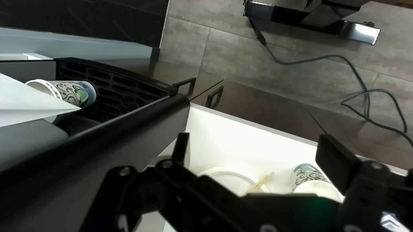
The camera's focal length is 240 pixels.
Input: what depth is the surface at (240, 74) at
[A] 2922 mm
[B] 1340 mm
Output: B
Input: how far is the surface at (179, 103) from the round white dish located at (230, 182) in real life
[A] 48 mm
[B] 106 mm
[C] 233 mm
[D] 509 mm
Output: C
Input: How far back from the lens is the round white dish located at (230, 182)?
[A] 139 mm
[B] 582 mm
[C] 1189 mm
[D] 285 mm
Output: B
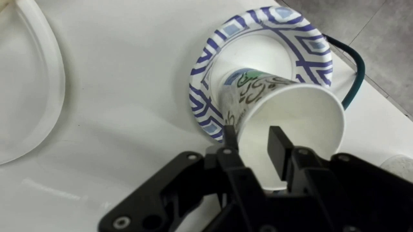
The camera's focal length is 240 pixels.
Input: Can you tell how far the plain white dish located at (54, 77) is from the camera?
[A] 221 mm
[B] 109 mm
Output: A
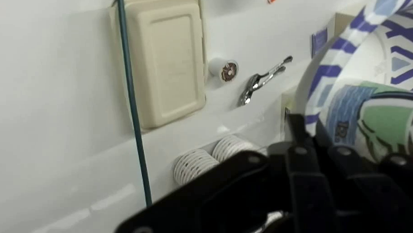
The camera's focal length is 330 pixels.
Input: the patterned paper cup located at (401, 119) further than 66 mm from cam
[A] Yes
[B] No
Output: A
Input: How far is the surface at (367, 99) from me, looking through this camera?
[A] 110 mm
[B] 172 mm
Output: B
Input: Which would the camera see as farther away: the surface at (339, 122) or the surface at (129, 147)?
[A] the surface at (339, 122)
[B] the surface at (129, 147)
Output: B
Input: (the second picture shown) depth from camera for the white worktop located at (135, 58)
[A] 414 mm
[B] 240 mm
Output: B
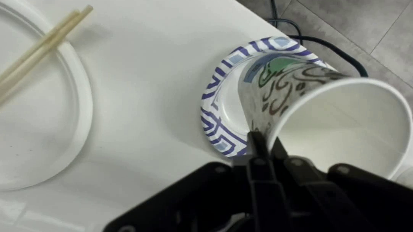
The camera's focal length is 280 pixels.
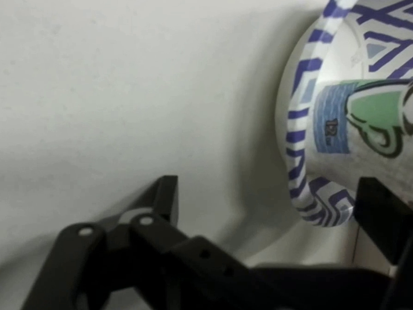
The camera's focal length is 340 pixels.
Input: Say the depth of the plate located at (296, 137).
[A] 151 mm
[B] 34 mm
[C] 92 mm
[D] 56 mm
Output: A
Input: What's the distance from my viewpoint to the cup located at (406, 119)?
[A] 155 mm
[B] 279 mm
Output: A
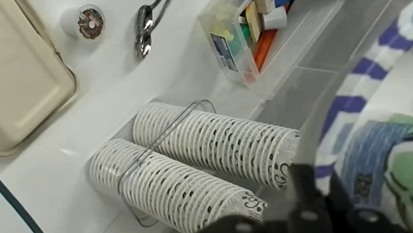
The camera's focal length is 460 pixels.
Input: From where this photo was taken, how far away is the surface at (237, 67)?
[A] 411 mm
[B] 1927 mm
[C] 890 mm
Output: C
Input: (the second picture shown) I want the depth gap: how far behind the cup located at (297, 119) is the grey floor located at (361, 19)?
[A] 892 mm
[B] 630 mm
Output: A
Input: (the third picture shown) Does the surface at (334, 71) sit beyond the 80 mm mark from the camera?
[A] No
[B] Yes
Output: B
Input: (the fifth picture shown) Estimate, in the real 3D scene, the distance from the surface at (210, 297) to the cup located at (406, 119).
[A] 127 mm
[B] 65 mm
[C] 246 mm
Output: A
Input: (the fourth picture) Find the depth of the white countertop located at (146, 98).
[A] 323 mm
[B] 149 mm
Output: A
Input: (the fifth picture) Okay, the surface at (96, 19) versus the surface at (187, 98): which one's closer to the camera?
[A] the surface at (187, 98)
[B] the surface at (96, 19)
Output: B
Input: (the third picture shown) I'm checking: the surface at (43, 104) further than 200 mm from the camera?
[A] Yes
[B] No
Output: A
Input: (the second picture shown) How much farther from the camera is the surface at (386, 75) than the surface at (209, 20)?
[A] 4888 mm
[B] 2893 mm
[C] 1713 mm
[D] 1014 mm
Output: D
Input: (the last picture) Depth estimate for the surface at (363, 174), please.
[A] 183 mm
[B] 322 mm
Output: A
